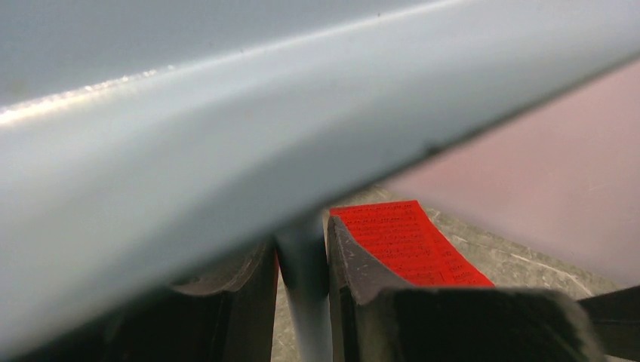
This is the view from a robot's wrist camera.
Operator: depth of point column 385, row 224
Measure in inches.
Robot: about 28.7 inches
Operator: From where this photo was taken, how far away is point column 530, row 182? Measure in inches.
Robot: about 24.1 inches
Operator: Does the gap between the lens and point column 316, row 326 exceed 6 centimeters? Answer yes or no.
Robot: yes
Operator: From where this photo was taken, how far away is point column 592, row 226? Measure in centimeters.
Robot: about 56.3 centimeters
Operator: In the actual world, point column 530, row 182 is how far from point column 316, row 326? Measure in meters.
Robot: about 0.627 meters
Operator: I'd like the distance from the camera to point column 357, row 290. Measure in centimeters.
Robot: about 6.7 centimeters
